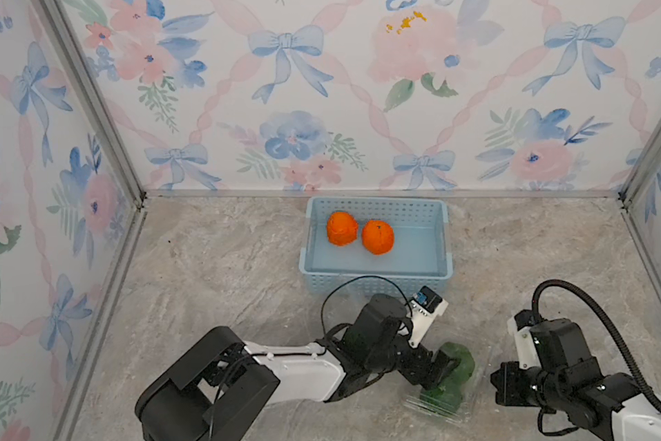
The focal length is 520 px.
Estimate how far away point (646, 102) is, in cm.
107.4
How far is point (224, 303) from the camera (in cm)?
104.2
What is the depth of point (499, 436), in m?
0.874
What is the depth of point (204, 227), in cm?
117.0
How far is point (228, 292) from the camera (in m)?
1.058
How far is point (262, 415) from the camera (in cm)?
48.3
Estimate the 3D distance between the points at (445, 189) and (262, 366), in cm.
84.9
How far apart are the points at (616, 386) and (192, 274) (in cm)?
81.3
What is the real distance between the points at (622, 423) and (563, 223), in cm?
66.9
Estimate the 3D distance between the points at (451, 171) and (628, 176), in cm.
42.3
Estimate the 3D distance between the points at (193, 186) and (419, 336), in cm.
72.3
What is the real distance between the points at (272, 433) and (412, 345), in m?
0.294
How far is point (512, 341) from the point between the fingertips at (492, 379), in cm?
13.3
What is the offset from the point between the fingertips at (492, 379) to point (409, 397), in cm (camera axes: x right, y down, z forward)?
-14.8, 1.9, -4.2
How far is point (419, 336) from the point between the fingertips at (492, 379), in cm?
17.8
